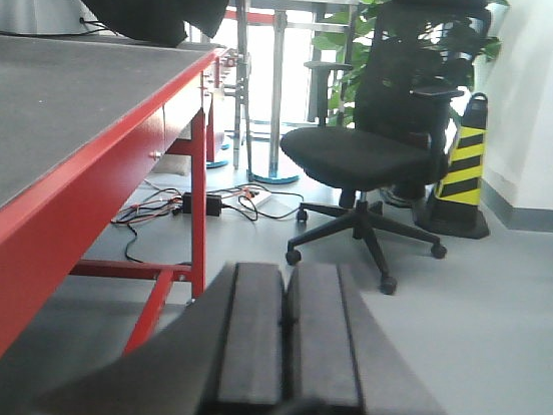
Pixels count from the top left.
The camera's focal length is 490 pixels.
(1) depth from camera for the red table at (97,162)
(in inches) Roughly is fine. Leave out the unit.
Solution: 23
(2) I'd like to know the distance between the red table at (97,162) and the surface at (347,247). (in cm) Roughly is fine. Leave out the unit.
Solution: 155
